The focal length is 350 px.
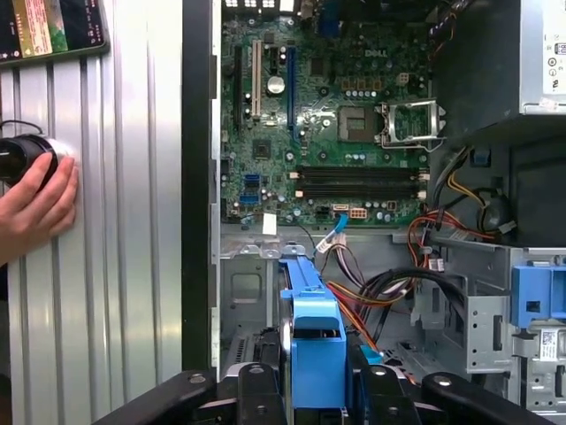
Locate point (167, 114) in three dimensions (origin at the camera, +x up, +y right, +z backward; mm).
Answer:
(123, -139, -419)

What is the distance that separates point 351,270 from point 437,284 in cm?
9.2

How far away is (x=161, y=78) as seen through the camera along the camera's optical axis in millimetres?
418

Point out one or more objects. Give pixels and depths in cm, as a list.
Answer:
- blue carrier rail (314, 328): 13.9 cm

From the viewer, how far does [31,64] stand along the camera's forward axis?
41.1cm

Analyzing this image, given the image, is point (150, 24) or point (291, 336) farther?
point (150, 24)

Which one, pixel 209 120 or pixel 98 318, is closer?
pixel 209 120

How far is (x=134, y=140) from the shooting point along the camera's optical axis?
41.8 centimetres

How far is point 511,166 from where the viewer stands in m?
0.42

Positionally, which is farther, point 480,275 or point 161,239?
point 161,239

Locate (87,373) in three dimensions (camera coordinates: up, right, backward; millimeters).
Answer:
(-189, -235, -418)

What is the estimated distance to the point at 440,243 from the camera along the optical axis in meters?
0.38

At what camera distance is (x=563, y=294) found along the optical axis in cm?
26.9

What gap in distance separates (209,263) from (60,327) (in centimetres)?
29.2

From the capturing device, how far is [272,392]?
9.6 cm

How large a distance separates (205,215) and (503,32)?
28.8cm

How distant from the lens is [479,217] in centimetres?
38.8

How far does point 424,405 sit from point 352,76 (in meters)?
0.38
